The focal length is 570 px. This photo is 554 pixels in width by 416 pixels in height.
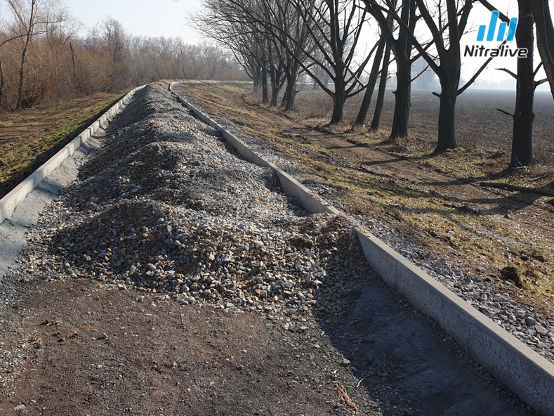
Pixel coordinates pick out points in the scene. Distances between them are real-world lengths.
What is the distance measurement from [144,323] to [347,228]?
2.49 m

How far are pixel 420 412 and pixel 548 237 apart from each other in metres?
5.52

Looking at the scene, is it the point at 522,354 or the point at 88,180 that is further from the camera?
the point at 88,180

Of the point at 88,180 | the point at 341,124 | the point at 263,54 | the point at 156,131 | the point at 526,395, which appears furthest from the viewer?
the point at 263,54

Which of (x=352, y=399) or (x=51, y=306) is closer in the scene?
(x=352, y=399)

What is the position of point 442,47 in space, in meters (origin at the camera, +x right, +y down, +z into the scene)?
(4.36, -4.27, 15.56)

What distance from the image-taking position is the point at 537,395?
10.9 ft

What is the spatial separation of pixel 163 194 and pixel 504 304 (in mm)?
4406

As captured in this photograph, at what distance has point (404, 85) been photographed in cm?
1920

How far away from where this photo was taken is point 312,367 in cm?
398

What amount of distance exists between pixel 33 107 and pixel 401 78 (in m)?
20.9

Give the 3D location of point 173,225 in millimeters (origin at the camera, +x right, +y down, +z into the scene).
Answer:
(-1075, 186, 5855)

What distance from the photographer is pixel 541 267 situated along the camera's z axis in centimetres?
624

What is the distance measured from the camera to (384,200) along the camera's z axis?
28.9ft

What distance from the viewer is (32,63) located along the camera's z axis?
30.9m

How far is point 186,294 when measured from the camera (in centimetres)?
495

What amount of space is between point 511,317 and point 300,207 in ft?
13.1

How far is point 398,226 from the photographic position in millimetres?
6824

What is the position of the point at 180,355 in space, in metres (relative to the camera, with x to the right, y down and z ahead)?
(-0.68, 1.03, 3.95)

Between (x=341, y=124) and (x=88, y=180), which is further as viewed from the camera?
(x=341, y=124)

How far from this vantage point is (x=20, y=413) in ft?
10.6

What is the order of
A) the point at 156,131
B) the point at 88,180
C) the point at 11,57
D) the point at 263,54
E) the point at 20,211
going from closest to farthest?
the point at 20,211, the point at 88,180, the point at 156,131, the point at 11,57, the point at 263,54

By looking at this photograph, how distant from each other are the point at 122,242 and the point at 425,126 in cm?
2882
